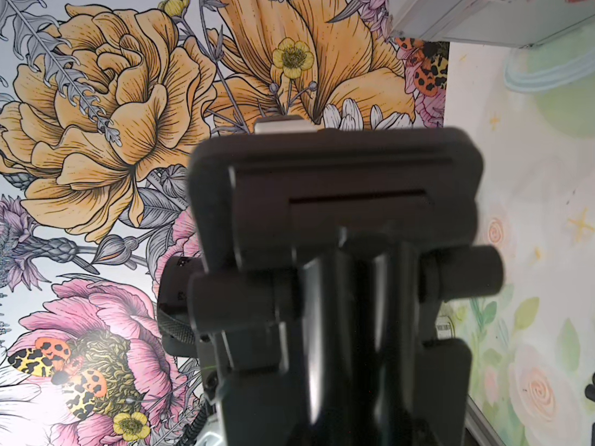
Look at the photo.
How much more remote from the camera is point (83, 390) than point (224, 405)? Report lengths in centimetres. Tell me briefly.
I'd say 64.9 centimeters.
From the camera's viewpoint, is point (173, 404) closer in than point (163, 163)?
Nope.
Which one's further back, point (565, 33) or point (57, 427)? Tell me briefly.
Looks like point (57, 427).
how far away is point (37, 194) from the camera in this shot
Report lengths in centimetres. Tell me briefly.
About 66.0 centimeters from the camera.
